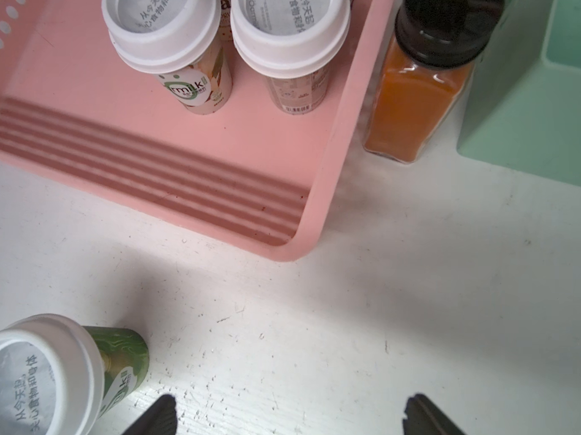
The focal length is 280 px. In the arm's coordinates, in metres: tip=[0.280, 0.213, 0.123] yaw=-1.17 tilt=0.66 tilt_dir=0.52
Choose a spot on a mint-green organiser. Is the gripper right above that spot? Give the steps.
Mint-green organiser: at (580, 107)
Spot straight below the gripper: (304, 353)
Offset right in the image ≈ 0.145 m
Offset up in the image ≈ 0.127 m
Image right, in the arm's axes = (cos(yaw), sin(yaw)) = (cos(-1.17), sin(-1.17)) = (0.390, -0.921)
Image up, in the arm's axes = (-sin(yaw), cos(yaw)) = (0.921, 0.390)
Move = offset right × image right + offset up × image up = 0.145 × (0.390, -0.921) + 0.127 × (0.921, 0.390) = (0.174, -0.084) m
Goal = tip + move = (0.280, 0.213) + (0.174, -0.084) = (0.454, 0.129) m
Distance to move = √(0.174² + (-0.084)²) = 0.193 m
Lined up (within 0.02 m)? 0.193 ≥ 0.02, so no
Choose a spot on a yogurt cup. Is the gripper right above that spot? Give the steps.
Yogurt cup: at (163, 30)
Spot straight below the gripper: (304, 353)
Offset right in the image ≈ -0.077 m
Offset up in the image ≈ 0.175 m
Image right, in the arm's axes = (cos(yaw), sin(yaw)) = (cos(-1.17), sin(-1.17)) = (0.390, -0.921)
Image up, in the arm's axes = (-sin(yaw), cos(yaw)) = (0.921, 0.390)
Move = offset right × image right + offset up × image up = -0.077 × (0.390, -0.921) + 0.175 × (0.921, 0.390) = (0.131, 0.139) m
Goal = tip + move = (0.280, 0.213) + (0.131, 0.139) = (0.411, 0.352) m
Distance to move = √(0.131² + 0.139²) = 0.191 m
Lined up (within 0.02 m)? 0.191 ≥ 0.02, so no
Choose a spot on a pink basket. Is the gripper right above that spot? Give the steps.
Pink basket: at (8, 77)
Spot straight below the gripper: (304, 353)
Offset right in the image ≈ -0.268 m
Offset up in the image ≈ 0.218 m
Image right, in the arm's axes = (cos(yaw), sin(yaw)) = (cos(-1.17), sin(-1.17)) = (0.390, -0.921)
Image up, in the arm's axes = (-sin(yaw), cos(yaw)) = (0.921, 0.390)
Move = offset right × image right + offset up × image up = -0.268 × (0.390, -0.921) + 0.218 × (0.921, 0.390) = (0.096, 0.332) m
Goal = tip + move = (0.280, 0.213) + (0.096, 0.332) = (0.376, 0.545) m
Distance to move = √(0.096² + 0.332²) = 0.346 m
Lined up (within 0.02 m)? 0.346 ≥ 0.02, so no
